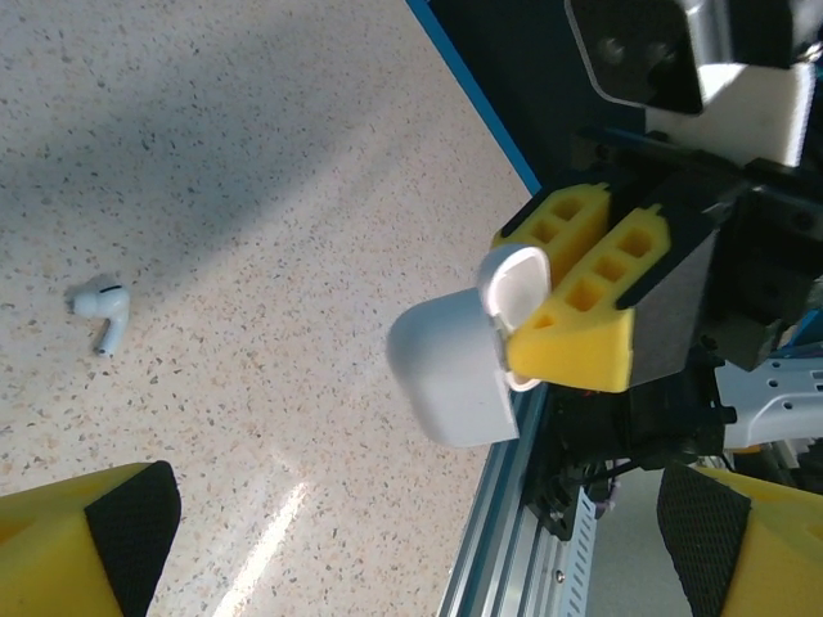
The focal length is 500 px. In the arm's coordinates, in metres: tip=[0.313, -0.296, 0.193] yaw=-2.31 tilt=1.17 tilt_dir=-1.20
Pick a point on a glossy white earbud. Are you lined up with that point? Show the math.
Glossy white earbud: pixel (107, 302)
Going straight down, the gripper lands at: (106, 533)
Gap right in the picture ≈ -0.028 m
Gap up in the picture ≈ 0.092 m
Picture right, in the arm's axes = (cos(yaw), sin(yaw)) = (cos(-2.31), sin(-2.31)) = (-0.674, -0.739)
Picture up, in the arm's axes = (-sin(yaw), cos(yaw)) = (0.739, -0.674)
Move = gap right × picture right + gap up × picture up = -0.028 × (-0.674, -0.739) + 0.092 × (0.739, -0.674) = (0.087, -0.041) m
Goal = tip + move = (0.313, -0.296) + (0.087, -0.041) = (0.400, -0.337) m
Length of the move = √(0.087² + (-0.041)²) = 0.096 m
Lined up (within 0.02 m)? 0.096 ≥ 0.02, so no
